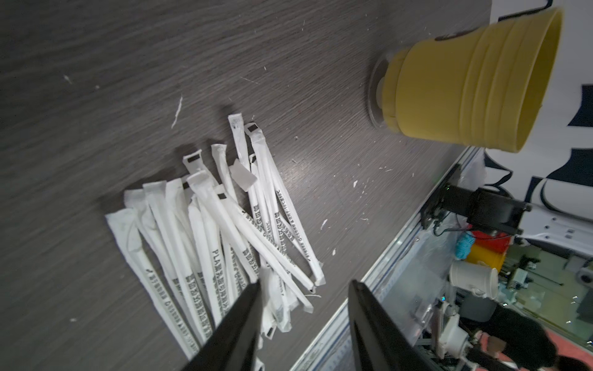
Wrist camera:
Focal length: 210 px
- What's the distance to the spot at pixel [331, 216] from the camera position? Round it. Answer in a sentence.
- It's about 30 cm away.
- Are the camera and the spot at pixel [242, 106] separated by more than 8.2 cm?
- Yes.
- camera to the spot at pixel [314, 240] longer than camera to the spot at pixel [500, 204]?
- No.
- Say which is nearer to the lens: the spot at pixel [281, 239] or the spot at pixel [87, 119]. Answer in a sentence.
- The spot at pixel [87, 119] is closer.
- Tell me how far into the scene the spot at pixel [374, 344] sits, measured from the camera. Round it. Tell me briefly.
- Looks like 6 cm.
